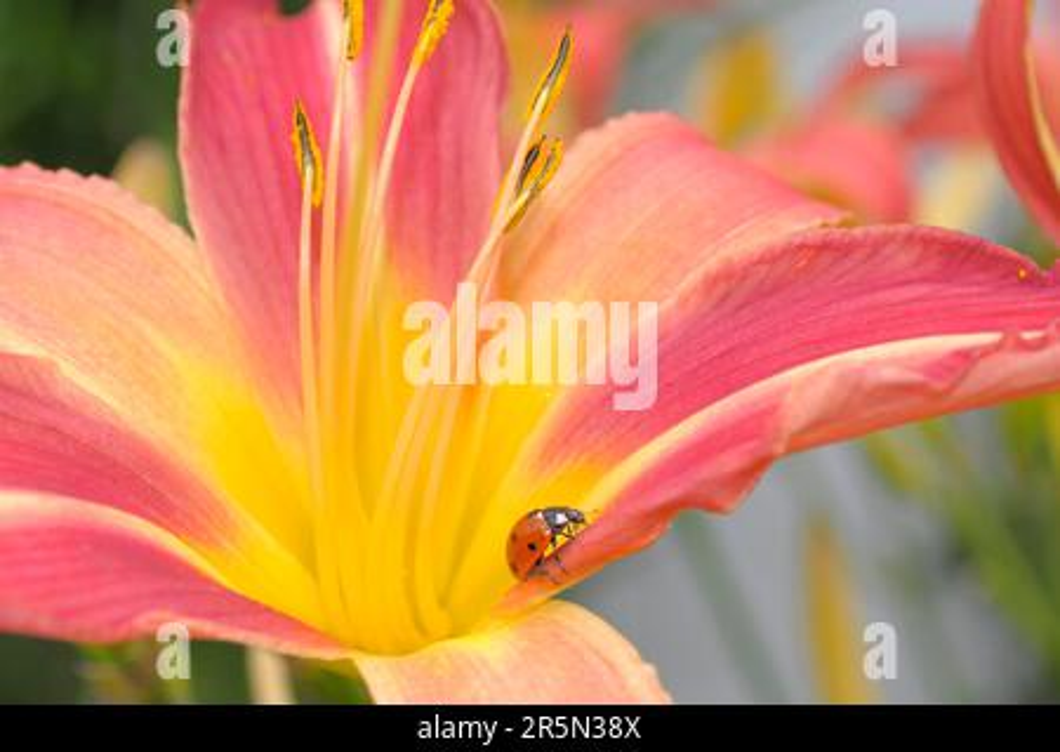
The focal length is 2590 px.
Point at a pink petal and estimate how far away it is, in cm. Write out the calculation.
Position in the image: (521, 665)
Edge pixels: (361, 673), (648, 665)
Size in the image = √((648 − 361)² + (673 − 665)²) = 287 px
Real size ≈ 2.0 cm
Distance from the camera = focal length × real size / size in the image = 2590 × 2.0 / 287 = 18.0 cm
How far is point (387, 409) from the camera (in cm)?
20.9
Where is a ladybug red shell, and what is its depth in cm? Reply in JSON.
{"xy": [542, 538], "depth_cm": 18.5}
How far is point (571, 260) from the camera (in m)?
0.211
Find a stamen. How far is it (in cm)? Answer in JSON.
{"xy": [307, 154], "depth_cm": 20.0}
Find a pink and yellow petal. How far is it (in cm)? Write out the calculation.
Position in the image: (646, 215)
Edge pixels: (507, 251), (839, 210)
Size in the image = √((839 − 507)² + (251 − 210)²) = 335 px
Real size ≈ 2.7 cm
Distance from the camera = focal length × real size / size in the image = 2590 × 2.7 / 335 = 20.9 cm
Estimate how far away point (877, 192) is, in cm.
27.3
